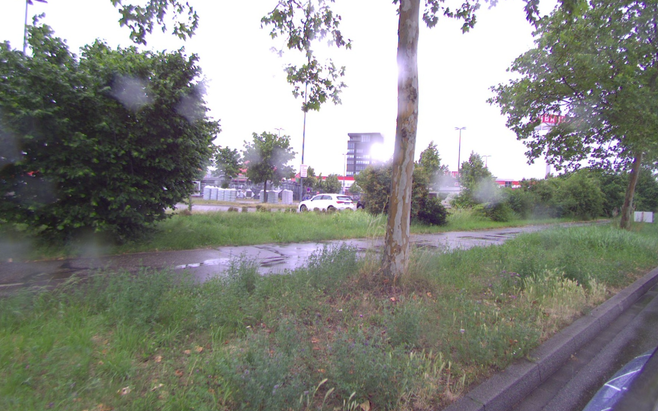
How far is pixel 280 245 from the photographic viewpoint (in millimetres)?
11427

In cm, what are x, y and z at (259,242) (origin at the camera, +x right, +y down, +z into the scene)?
(-205, 103, 1083)

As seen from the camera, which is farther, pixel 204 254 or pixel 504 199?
pixel 504 199

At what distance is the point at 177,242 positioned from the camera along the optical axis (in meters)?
9.15

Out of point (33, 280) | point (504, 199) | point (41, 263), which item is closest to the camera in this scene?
point (41, 263)

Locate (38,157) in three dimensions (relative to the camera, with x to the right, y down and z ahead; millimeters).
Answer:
(-6302, -994, 7848)

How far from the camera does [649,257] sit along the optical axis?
29.6 ft

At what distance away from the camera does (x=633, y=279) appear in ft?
22.1

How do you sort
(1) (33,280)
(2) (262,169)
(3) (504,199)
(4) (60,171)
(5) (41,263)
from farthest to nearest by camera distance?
(2) (262,169), (3) (504,199), (1) (33,280), (4) (60,171), (5) (41,263)

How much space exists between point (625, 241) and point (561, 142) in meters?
6.93

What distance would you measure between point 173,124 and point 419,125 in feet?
19.4

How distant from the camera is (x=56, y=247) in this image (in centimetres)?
780

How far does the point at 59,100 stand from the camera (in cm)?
763

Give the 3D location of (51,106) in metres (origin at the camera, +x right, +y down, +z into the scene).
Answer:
(-5.84, -2.00, 7.62)

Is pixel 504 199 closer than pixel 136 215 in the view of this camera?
No

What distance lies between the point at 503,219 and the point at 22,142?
76.6ft

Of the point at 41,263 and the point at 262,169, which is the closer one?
the point at 41,263

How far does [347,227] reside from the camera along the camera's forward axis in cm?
1503

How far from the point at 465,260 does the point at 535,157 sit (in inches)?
514

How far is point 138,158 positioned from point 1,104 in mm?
2485

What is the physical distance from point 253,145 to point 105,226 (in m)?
28.9

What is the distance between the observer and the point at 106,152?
306 inches

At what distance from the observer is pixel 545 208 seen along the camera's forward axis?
93.3ft
